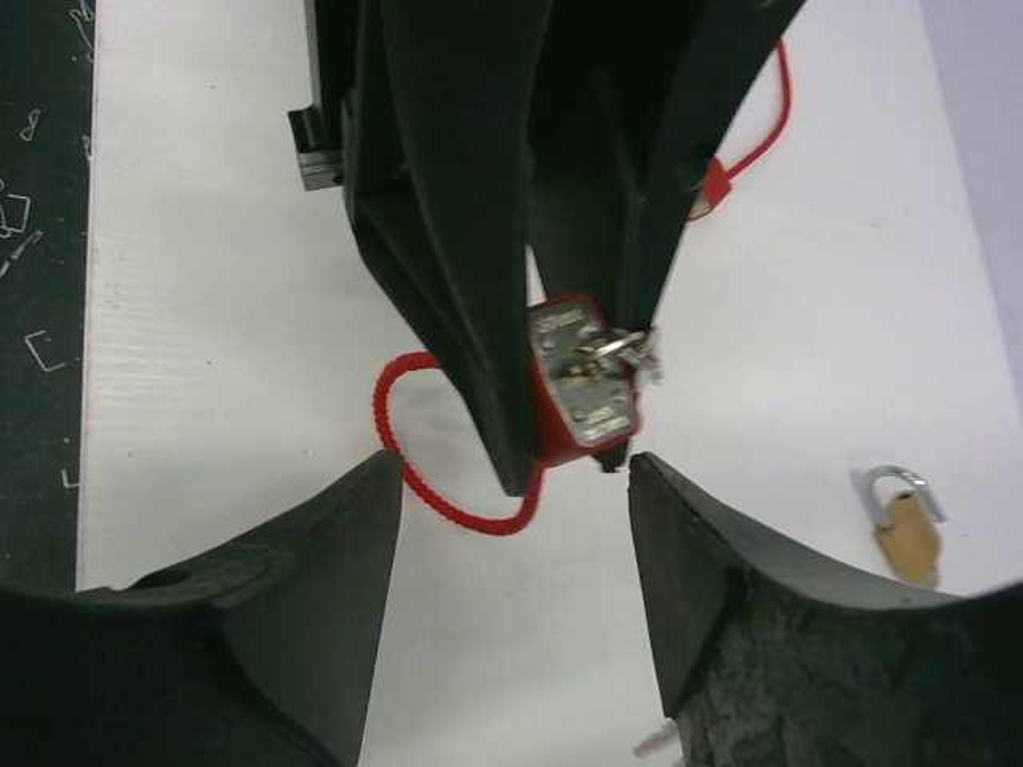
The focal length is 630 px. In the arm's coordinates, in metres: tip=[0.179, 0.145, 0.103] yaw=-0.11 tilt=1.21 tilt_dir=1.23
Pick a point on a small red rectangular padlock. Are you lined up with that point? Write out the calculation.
Small red rectangular padlock: at (587, 411)
Where the gripper would land if lowered vertically: (514, 468)
Offset right in the image ≈ 0.001 m
Offset up in the image ≈ 0.009 m
Image right, in the arm's axes = (cos(yaw), sin(yaw)) = (cos(-0.11), sin(-0.11)) = (0.994, -0.110)
Image up, in the arm's axes = (-sin(yaw), cos(yaw)) = (0.110, 0.994)
Move = offset right * image right + offset up * image up = 0.001 * (0.994, -0.110) + 0.009 * (0.110, 0.994) = (0.002, 0.009) m
New position = tip + move = (0.179, 0.145) + (0.002, 0.009) = (0.181, 0.154) m
Length of the move = sqrt(0.002^2 + 0.009^2) = 0.009 m
Lined up (within 0.02 m)? 0.009 < 0.02, so yes
